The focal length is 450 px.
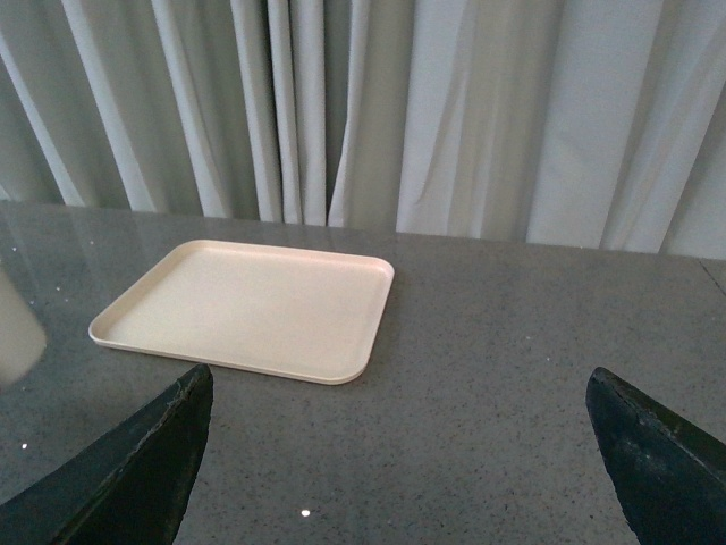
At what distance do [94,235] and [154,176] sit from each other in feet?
0.438

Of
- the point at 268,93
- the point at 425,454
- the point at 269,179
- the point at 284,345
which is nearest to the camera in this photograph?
the point at 425,454

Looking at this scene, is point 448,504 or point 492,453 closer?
point 448,504

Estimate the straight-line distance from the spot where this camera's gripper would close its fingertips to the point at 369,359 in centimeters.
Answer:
36.0

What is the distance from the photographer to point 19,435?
378mm

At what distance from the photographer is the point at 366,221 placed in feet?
2.343

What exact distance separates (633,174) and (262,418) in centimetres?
52.1

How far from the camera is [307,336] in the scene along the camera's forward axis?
1.595 feet

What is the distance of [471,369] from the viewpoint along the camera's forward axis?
44.1cm

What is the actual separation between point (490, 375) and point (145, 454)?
0.400 m

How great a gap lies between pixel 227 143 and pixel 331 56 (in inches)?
8.92

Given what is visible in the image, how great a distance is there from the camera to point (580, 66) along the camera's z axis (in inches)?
19.82

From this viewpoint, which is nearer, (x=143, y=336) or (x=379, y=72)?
(x=143, y=336)

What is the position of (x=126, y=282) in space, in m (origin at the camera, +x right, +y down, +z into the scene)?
(-0.309, 0.005, 0.585)

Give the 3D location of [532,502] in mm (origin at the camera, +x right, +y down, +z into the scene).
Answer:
(122, 162, 324)

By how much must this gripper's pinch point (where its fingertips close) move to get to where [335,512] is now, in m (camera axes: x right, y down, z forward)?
(-0.028, 0.144, 0.219)

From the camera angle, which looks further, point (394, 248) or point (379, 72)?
point (394, 248)

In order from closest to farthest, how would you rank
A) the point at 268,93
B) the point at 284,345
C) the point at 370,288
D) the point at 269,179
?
1. the point at 284,345
2. the point at 370,288
3. the point at 268,93
4. the point at 269,179

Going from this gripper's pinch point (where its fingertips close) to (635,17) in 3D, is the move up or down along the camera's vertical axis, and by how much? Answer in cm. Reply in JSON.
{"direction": "up", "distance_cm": 28.8}

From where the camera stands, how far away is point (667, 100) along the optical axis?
0.497 meters

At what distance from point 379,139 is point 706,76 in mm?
374

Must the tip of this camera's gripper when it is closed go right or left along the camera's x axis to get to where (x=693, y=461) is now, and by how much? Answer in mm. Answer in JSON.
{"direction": "right", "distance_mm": 45}

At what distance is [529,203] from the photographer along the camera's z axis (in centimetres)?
64.0

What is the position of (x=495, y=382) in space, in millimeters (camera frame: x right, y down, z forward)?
(125, 99, 427)

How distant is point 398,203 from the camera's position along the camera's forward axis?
678mm

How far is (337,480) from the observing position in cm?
34.1

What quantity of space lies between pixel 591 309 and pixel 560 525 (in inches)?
11.21
